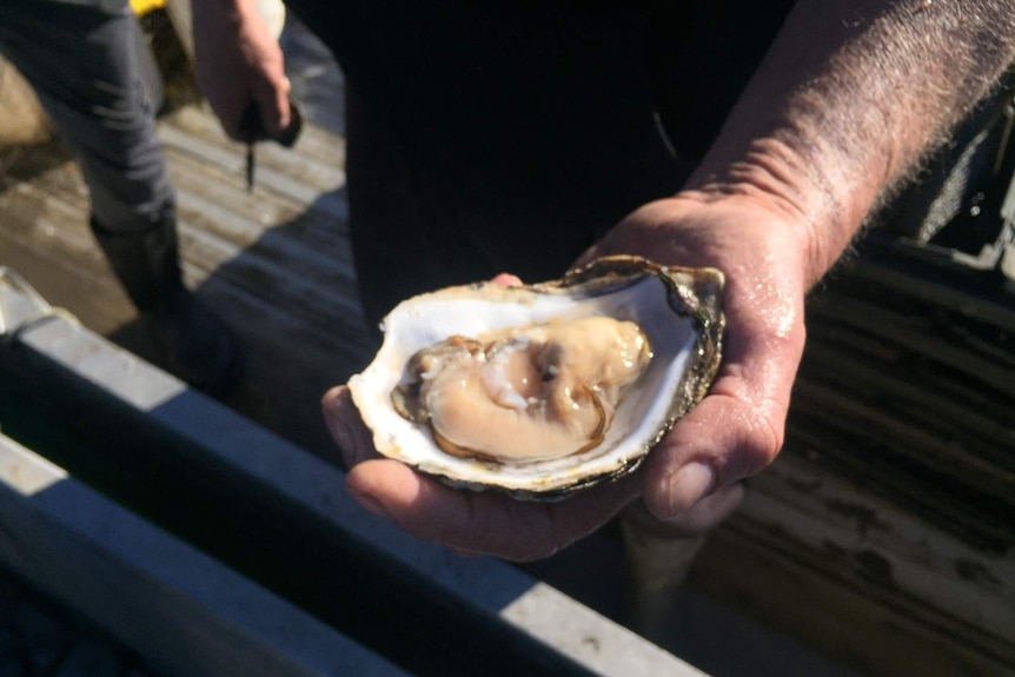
How broad is the open oyster shell at column 564, row 299?
6.6 centimeters
To grasp the oyster at column 543, row 373, what opening width is needed?
6.8 centimeters
What is the real-world size of the open oyster shell at column 564, row 299 at its longest?
12.0 centimeters
